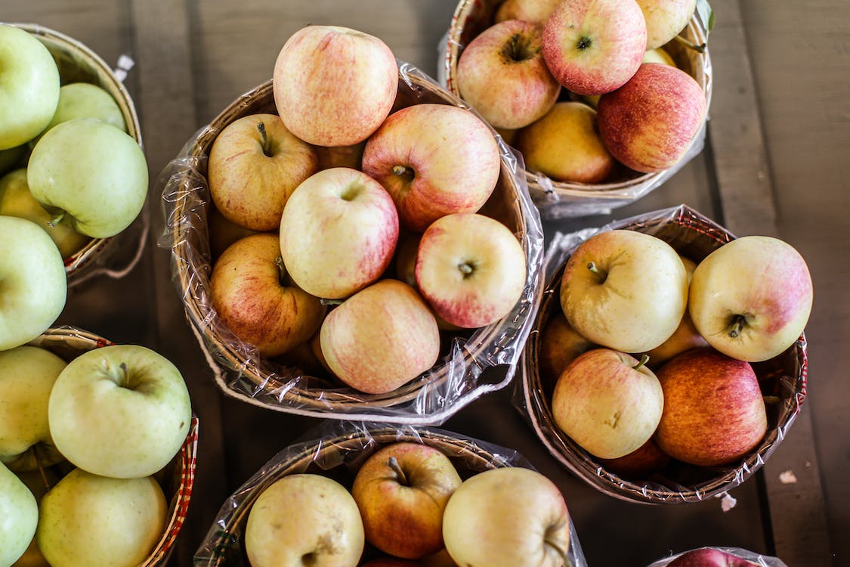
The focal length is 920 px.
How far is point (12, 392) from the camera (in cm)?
51.0
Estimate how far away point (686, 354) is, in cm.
57.9
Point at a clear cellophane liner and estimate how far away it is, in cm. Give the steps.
Location: (325, 395)
Endpoints: (162, 241), (522, 340)
Apparent size = √((522 − 162)² + (340 − 241)²) = 373 px
Physical size ≈ 21.7 cm
Depth = focal length × physical size ÷ apparent size = 920 × 21.7 ÷ 373 = 53.5 cm
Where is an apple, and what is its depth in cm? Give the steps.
Location: (119, 410)
Endpoints: (47, 416), (190, 407)
Apparent size = √((190 − 47)² + (416 − 407)²) = 143 px
Physical size ≈ 7.6 cm
Depth = focal length × physical size ÷ apparent size = 920 × 7.6 ÷ 143 = 48.9 cm
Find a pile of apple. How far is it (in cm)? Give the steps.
Location: (357, 219)
Endpoints: (298, 31), (406, 380)
Apparent size = √((406 − 298)² + (380 − 31)²) = 365 px
Physical size ≈ 20.2 cm
Depth = focal length × physical size ÷ apparent size = 920 × 20.2 ÷ 365 = 50.9 cm
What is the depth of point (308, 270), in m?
0.49
